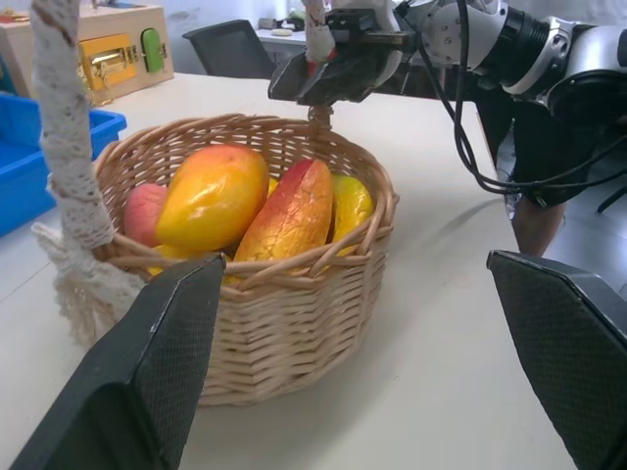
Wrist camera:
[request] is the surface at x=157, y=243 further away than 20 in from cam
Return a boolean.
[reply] false
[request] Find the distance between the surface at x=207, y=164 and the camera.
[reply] Around 24.4 cm.
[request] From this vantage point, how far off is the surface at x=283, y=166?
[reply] Maybe 33.1 cm.
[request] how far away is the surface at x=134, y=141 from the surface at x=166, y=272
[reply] Roughly 21.7 cm.
